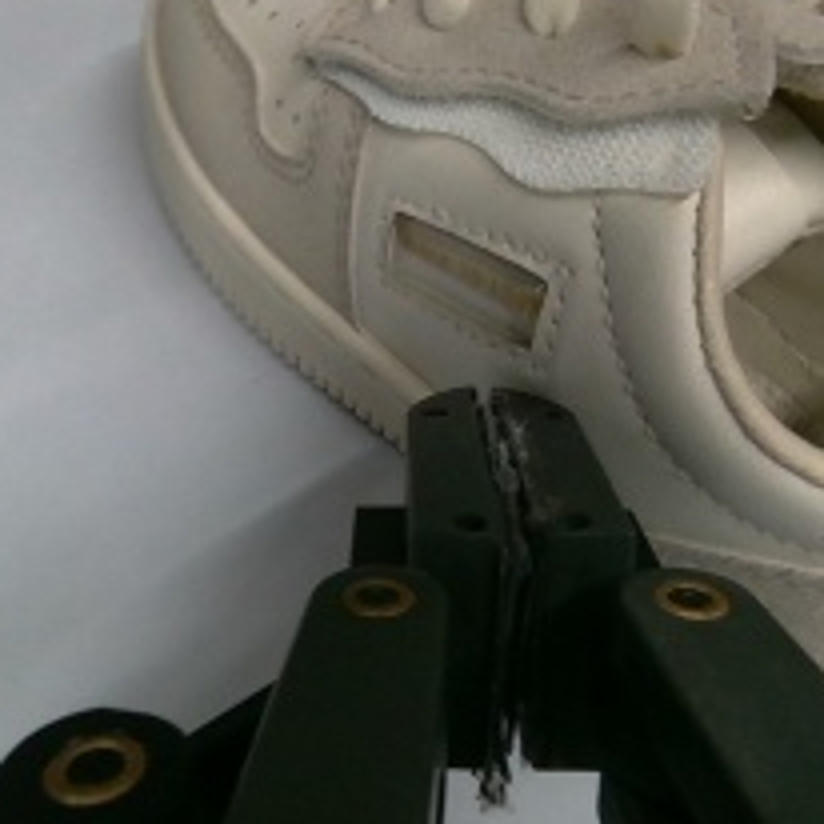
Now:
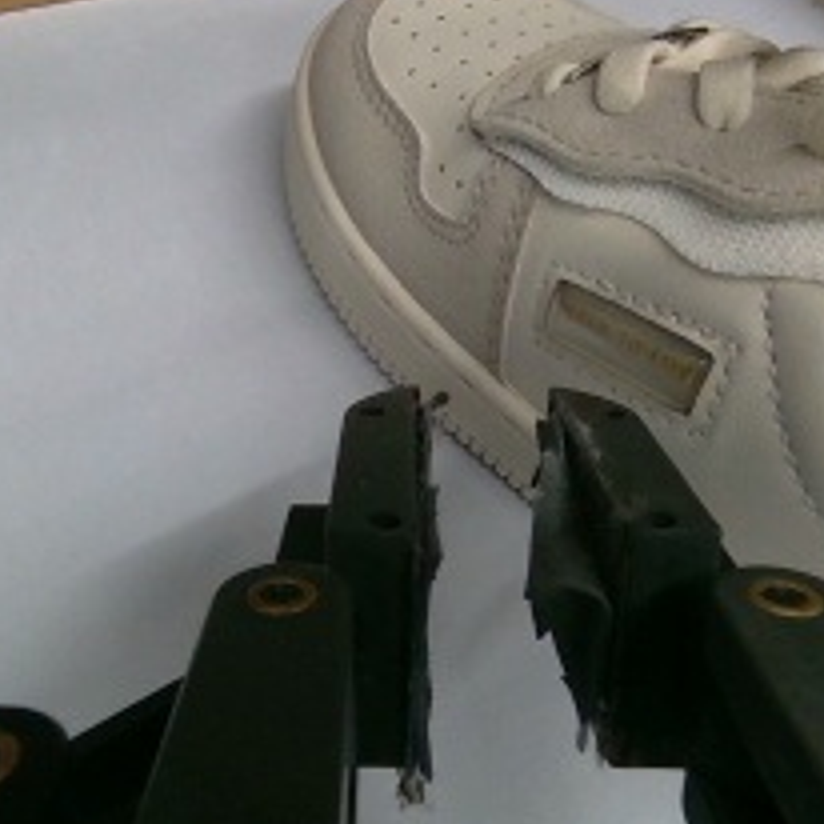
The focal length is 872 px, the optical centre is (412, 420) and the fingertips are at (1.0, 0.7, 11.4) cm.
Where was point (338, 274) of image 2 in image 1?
[196, 228]
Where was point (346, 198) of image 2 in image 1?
[193, 145]
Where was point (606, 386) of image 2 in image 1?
[451, 324]
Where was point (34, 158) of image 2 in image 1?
out of view
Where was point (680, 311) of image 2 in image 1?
[513, 236]
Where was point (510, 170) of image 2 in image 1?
[340, 97]
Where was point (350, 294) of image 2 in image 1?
[209, 248]
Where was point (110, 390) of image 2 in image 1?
out of view
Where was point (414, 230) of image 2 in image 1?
[257, 172]
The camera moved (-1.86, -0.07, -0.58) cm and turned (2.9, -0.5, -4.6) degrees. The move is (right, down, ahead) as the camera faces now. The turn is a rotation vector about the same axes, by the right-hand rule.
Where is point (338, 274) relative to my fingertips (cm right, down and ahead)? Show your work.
Same point in image 1: (196, 228)
Lens distortion: small
Without the rotation = (196, 228) rotated by (-2.9, 0.5, 4.6) degrees = (220, 258)
Disparity in x = 220 - 338 = -118 px
Pixels from centre = 220 - 412 = -192 px
Depth = (focal length * move right - pixels from centre * move ahead) / disparity = (872 * (-1.86) - (-192) * (-0.58)) / (-118) = (-1621.92 - 111.36) / (-118) = -1733.28 / (-118) = 14.7 cm
Right of the camera = (x - centre x) * depth / focal length = (338 - 412) * 14.7 / 872 = -1.2 cm
Down from the camera = (y - centre y) * depth / focal length = (274 - 420) * 14.7 / 872 = -2.5 cm
Offset = (right, down, depth) - fingertips = (-1.2, -2.5, 14.7) - (1.0, 0.7, 11.4) = (-2.2, -3.2, 3.3) cm
Between the fingers? no
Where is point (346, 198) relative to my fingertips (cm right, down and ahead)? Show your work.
Same point in image 1: (193, 145)
Lens distortion: small
Without the rotation = (193, 145) rotated by (-2.9, 0.5, 4.6) degrees = (225, 177)
Disparity in x = 225 - 346 = -121 px
Pixels from centre = 225 - 412 = -187 px
Depth = (focal length * move right - pixels from centre * move ahead) / disparity = (872 * (-1.86) - (-187) * (-0.58)) / (-121) = (-1621.92 - 108.46) / (-121) = -1730.38 / (-121) = 14.3 cm
Right of the camera = (x - centre x) * depth / focal length = (346 - 412) * 14.3 / 872 = -1.1 cm
Down from the camera = (y - centre y) * depth / focal length = (198 - 420) * 14.3 / 872 = -3.6 cm
Offset = (right, down, depth) - fingertips = (-1.1, -3.6, 14.3) - (1.0, 0.7, 11.4) = (-2.1, -4.3, 2.9) cm
Between the fingers? no
